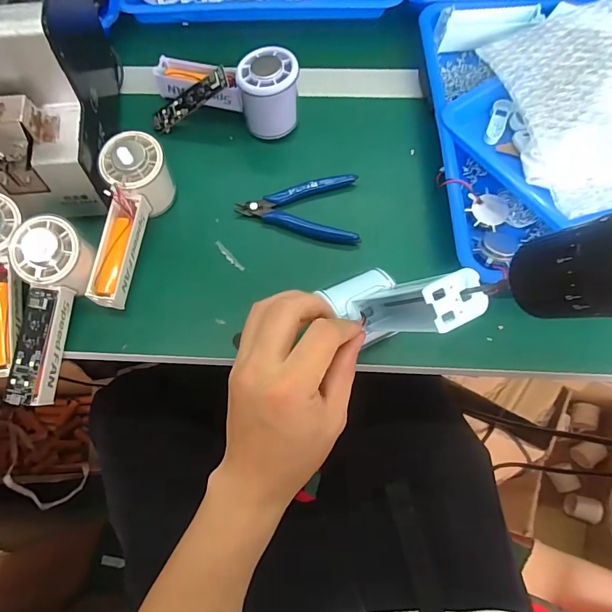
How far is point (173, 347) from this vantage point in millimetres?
386

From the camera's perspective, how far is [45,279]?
0.985ft

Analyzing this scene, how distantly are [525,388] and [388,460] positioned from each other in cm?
37.4

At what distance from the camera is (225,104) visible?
0.423 metres

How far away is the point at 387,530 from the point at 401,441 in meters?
0.094

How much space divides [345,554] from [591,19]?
0.566 meters

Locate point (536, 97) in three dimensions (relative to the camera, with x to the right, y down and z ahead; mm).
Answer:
(204, -186, 415)

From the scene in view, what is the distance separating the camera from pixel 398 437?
460 mm

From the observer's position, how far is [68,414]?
0.944 meters

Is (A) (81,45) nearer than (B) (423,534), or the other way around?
(A) (81,45)

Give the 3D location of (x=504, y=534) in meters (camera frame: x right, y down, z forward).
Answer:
(0.210, 0.248, 0.450)

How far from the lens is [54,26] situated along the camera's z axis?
0.290 m

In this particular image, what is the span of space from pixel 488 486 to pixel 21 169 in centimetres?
55.7

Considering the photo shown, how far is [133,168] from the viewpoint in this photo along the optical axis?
343mm

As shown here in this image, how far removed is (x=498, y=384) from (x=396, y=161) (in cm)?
45.8

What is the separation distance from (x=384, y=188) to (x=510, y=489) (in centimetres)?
74.3

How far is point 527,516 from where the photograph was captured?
0.847 m

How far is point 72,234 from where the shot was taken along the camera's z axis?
12.28 inches

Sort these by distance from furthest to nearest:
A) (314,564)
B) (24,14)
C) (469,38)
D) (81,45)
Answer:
(469,38)
(314,564)
(81,45)
(24,14)

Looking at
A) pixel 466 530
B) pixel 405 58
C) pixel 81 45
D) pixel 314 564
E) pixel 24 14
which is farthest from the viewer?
pixel 405 58

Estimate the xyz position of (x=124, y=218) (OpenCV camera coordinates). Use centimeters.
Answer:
(-16.1, -7.6, 34.6)

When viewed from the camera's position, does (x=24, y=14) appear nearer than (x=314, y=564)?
Yes

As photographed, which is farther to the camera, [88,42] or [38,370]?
[88,42]
